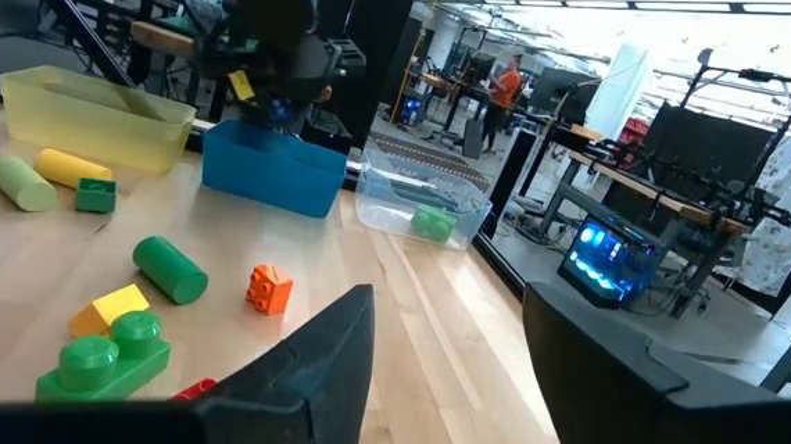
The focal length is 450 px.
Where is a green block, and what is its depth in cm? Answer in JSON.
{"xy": [97, 192], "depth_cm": 42.2}
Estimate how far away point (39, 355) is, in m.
0.267
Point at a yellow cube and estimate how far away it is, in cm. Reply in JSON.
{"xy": [92, 323], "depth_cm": 27.7}
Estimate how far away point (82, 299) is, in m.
0.322
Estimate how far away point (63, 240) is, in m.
0.376
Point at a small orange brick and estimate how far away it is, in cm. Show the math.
Pixel: (269, 287)
Endpoints: (262, 311), (275, 267)
Size in pixels = sqrt((275 - 262)**2 + (311 - 267)**2) = 46 px
Physical size ~ 3.8 cm
Depth = focal length * physical size / size in pixels = 450 * 3.8 / 46 = 37.2 cm
